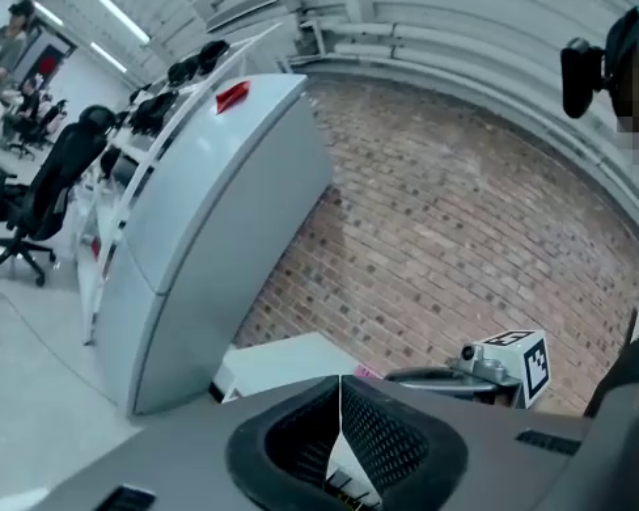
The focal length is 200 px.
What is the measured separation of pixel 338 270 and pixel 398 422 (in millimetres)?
983

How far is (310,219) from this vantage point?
1.167 meters

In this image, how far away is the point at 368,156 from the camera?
1162 mm

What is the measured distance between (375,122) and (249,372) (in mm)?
1549

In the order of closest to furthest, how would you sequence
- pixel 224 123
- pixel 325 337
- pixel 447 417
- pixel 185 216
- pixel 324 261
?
pixel 447 417 < pixel 185 216 < pixel 224 123 < pixel 325 337 < pixel 324 261

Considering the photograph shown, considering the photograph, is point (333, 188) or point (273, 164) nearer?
point (273, 164)

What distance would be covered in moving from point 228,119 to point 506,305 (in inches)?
56.77

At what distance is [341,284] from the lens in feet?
3.310

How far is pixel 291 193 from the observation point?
897 mm

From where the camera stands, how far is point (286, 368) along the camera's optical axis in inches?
19.98

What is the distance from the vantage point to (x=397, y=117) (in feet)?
3.890

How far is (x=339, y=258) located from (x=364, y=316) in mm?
330

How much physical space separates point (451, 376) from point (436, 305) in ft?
2.603

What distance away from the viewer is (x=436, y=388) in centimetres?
13.3

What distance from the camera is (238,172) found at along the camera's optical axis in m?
0.624

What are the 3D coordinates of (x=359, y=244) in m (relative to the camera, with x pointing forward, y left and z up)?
(1.034, -0.210, 0.061)

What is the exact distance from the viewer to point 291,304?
3.508 ft

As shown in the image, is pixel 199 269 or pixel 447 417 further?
pixel 199 269

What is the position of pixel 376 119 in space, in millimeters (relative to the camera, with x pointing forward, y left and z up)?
(1229, -373, 958)

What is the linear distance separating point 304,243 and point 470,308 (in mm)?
947

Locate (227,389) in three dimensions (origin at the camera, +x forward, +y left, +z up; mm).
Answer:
(1001, 587, -801)

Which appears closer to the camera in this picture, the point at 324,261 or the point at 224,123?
the point at 224,123

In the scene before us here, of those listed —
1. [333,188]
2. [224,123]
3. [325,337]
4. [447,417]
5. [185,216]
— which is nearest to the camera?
[447,417]
